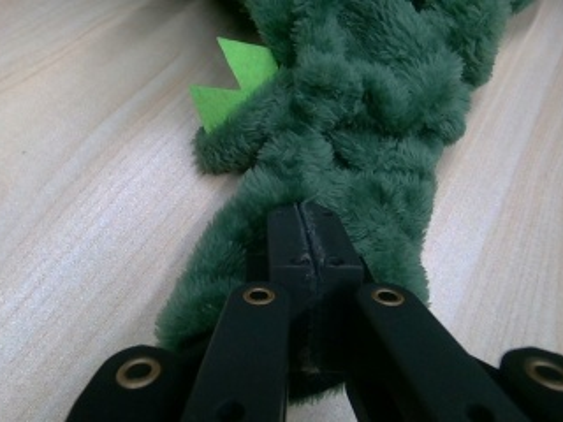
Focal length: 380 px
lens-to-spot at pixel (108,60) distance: 13 cm.
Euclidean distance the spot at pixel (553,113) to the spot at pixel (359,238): 12 cm.
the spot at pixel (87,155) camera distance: 11 cm.
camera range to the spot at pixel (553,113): 16 cm.
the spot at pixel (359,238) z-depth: 9 cm.
